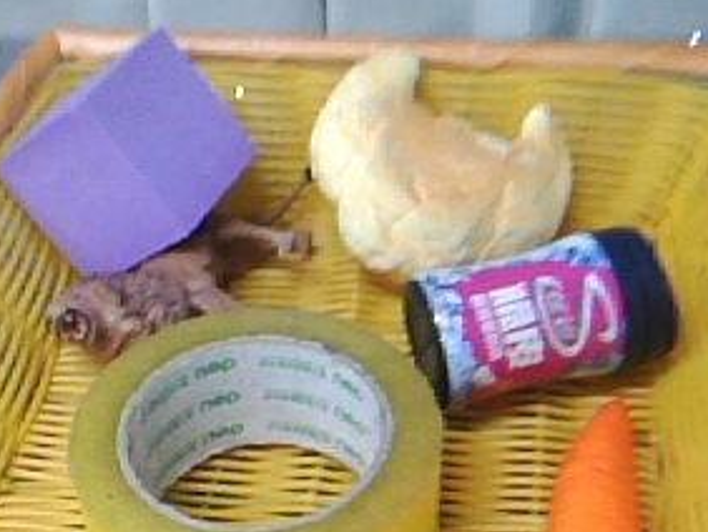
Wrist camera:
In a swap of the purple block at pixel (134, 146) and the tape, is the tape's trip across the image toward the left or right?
left
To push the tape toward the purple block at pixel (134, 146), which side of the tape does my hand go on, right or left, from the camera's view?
right
